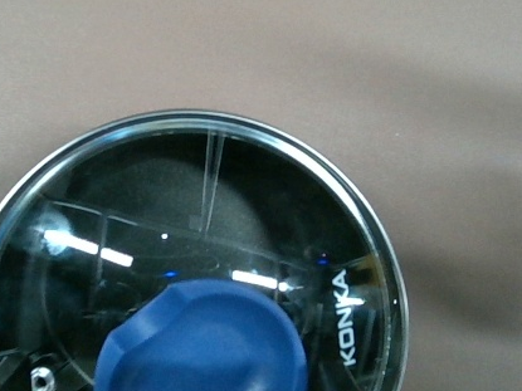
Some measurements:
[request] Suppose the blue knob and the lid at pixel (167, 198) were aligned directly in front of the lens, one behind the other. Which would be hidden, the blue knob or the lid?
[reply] the lid
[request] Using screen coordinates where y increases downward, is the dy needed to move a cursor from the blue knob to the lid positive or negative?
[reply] negative
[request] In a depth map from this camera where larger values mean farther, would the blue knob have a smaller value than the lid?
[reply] yes
